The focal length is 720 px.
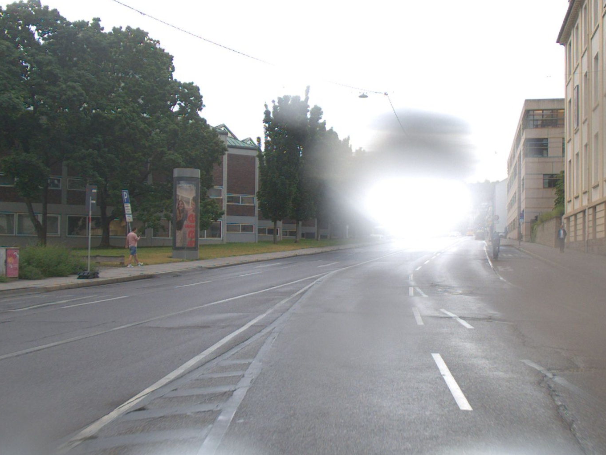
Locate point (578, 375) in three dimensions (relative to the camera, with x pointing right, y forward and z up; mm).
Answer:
(3011, 7727, -1549)

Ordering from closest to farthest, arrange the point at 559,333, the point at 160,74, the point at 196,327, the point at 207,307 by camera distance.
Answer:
the point at 559,333
the point at 196,327
the point at 207,307
the point at 160,74

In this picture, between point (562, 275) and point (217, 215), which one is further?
point (217, 215)

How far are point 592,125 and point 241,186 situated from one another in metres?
39.2

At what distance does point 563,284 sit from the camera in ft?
68.2

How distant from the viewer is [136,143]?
54299mm

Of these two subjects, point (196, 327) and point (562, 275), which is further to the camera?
point (562, 275)

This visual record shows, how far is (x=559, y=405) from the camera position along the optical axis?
21.6ft

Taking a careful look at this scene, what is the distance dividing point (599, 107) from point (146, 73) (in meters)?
31.5

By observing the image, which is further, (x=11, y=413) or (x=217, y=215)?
(x=217, y=215)

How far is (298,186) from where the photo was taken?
79330mm

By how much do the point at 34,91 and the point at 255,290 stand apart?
3397cm

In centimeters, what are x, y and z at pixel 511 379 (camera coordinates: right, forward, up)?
(223, 758, -154)

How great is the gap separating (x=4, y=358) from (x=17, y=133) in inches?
1644

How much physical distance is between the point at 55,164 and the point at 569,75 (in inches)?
1609

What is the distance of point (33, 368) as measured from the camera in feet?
28.6

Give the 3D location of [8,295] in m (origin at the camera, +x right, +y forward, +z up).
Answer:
(-8.02, 20.03, -1.77)

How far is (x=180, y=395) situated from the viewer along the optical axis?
675cm

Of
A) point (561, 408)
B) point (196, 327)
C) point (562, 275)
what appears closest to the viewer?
point (561, 408)

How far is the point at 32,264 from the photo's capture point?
25540 mm

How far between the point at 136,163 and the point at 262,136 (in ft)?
71.0

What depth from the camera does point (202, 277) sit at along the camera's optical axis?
27559 mm

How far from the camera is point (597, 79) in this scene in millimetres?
45294
